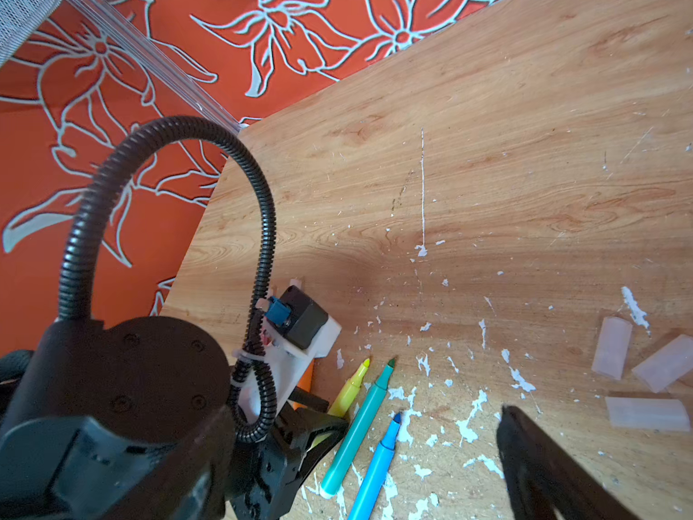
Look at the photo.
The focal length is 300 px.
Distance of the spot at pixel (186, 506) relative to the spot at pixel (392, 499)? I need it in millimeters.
Approx. 222 mm
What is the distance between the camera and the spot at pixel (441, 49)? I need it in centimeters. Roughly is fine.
Approx. 45 cm
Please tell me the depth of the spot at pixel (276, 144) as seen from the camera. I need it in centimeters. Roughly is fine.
Approx. 64 cm
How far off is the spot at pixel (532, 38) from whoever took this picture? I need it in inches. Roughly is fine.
Approx. 14 in
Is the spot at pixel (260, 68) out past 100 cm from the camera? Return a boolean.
False
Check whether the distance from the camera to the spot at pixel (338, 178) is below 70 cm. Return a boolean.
True
